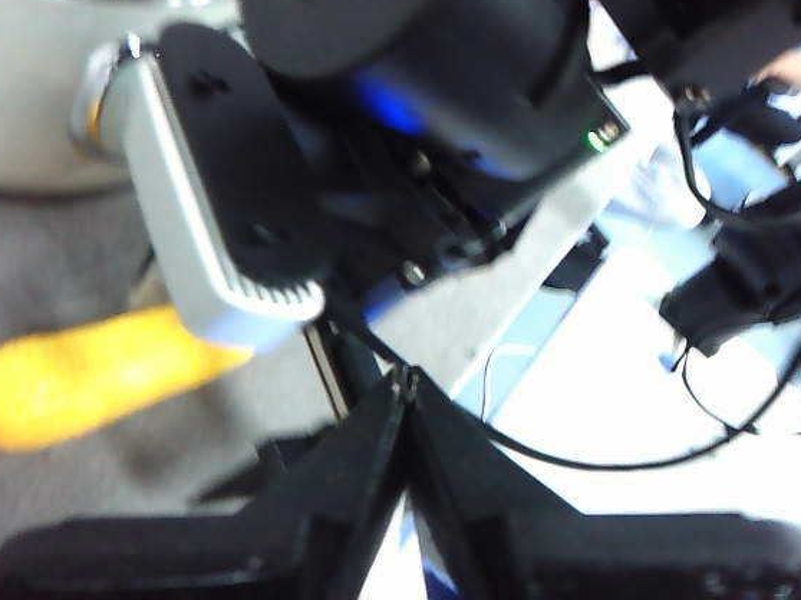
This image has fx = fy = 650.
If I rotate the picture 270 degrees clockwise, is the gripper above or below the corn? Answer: Above.
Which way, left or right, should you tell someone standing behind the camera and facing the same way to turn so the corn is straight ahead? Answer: Left.
